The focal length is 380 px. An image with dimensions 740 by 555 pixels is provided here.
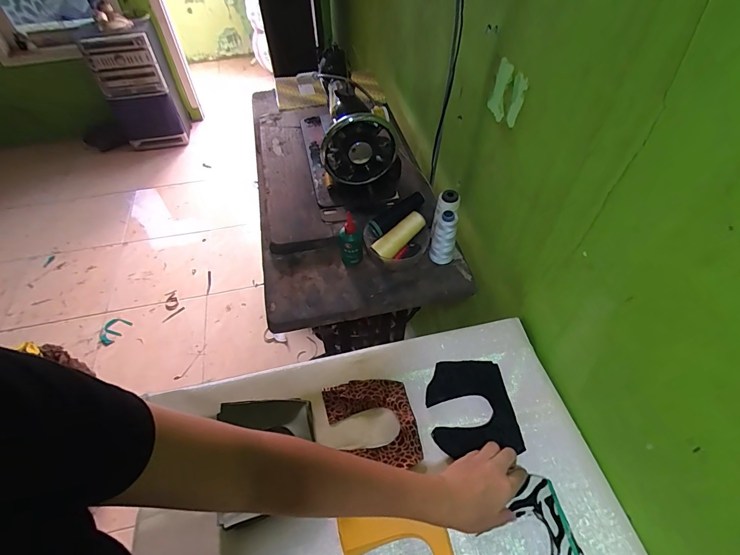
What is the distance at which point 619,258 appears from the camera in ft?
1.42

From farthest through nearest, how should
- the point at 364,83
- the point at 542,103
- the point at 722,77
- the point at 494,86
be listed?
the point at 364,83 → the point at 494,86 → the point at 542,103 → the point at 722,77

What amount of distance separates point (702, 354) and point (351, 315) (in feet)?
1.58

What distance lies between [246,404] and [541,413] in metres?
0.43

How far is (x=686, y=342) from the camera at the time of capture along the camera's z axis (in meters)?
0.36

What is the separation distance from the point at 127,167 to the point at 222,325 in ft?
4.61

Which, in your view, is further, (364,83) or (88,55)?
(88,55)

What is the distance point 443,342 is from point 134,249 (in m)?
1.81

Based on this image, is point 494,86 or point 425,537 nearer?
point 425,537

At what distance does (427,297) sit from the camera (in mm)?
720

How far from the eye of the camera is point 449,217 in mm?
674

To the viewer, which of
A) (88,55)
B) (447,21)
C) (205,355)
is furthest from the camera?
(88,55)

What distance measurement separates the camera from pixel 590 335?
0.50m

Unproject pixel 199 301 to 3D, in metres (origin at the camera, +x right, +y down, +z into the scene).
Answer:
(-0.734, 0.103, 1.656)

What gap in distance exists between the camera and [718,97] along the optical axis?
0.983ft

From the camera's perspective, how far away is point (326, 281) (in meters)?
0.74

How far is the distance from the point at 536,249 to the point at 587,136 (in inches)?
7.62

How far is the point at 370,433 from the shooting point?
1.807 ft

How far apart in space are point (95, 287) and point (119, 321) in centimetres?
30.7

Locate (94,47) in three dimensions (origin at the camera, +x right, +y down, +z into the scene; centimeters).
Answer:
(-144.7, -120.7, 201.6)

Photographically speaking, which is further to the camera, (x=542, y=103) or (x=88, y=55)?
(x=88, y=55)

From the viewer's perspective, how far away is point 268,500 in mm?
351

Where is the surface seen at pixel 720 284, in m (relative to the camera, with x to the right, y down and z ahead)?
(0.294, 0.006, 0.322)
